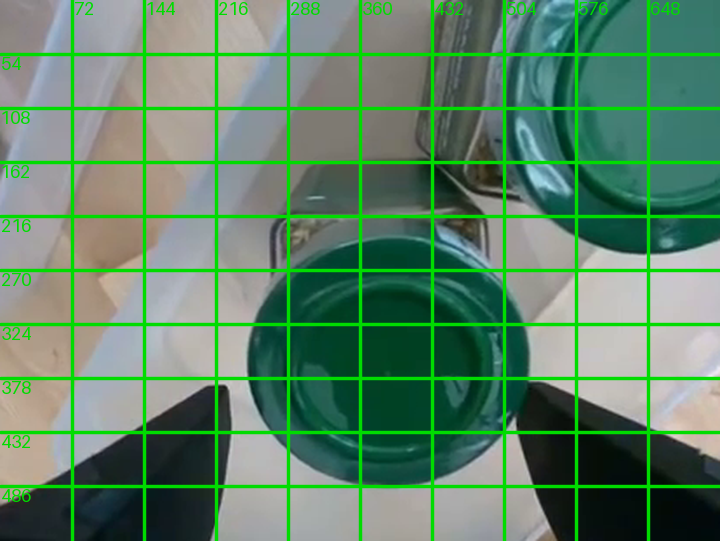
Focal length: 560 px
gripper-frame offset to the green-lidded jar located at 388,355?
right 0.0 inches / up 0.6 inches / back 0.5 inches
